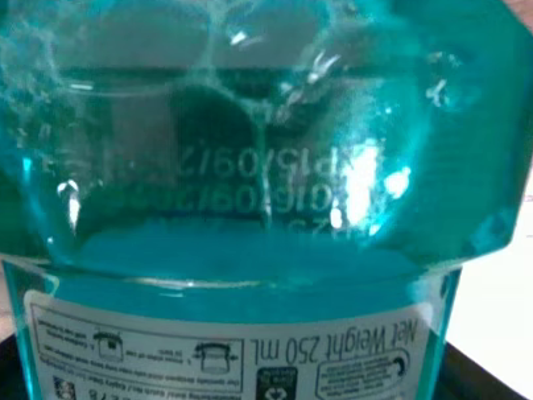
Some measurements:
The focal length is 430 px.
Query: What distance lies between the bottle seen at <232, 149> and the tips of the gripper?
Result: 5.6 centimeters away.
